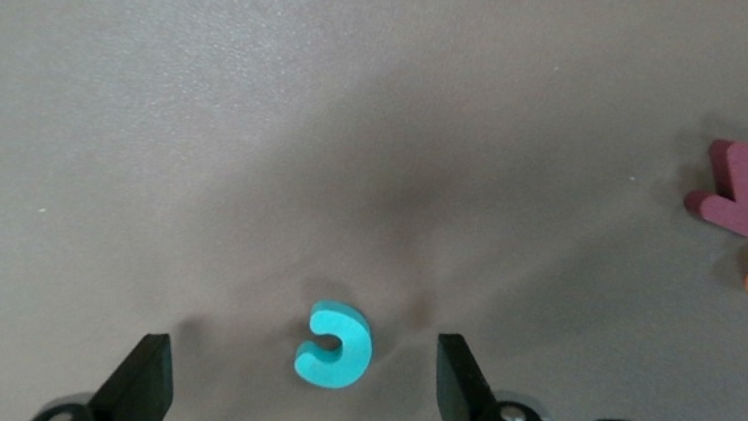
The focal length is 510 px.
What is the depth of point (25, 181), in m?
0.157
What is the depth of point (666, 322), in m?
0.156
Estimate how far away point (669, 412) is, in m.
0.158
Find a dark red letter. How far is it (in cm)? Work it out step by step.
Pixel: (734, 197)
Edges: (719, 140), (719, 226)
Span in the image = 226 − 140 = 86 px
True span ≈ 2.5 cm
Distance = focal length × true span / span in the image = 510 × 2.5 / 86 = 14.8 cm
